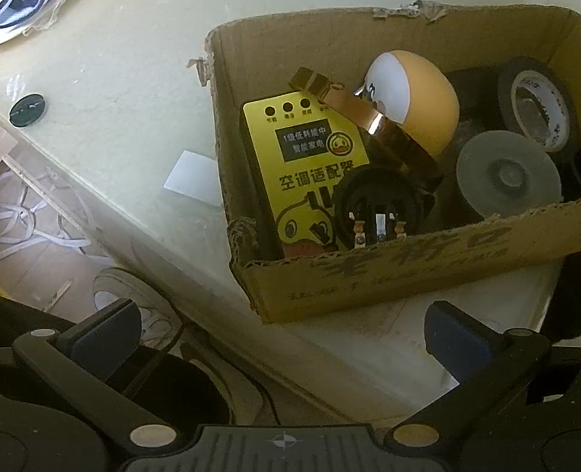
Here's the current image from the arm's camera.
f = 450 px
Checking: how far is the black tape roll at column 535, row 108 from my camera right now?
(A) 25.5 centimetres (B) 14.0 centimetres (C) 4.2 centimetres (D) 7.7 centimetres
(A)
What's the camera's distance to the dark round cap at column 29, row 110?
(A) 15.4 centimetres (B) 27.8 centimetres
(B)
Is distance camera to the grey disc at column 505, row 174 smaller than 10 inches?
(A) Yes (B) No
(A)
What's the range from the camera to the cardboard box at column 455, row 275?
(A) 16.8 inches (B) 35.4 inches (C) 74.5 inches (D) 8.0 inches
(D)
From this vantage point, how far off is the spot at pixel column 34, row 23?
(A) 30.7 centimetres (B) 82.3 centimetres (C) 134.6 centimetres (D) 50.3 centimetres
(A)
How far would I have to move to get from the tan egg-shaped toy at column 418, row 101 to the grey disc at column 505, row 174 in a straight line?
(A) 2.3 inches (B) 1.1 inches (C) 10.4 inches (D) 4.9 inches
(A)
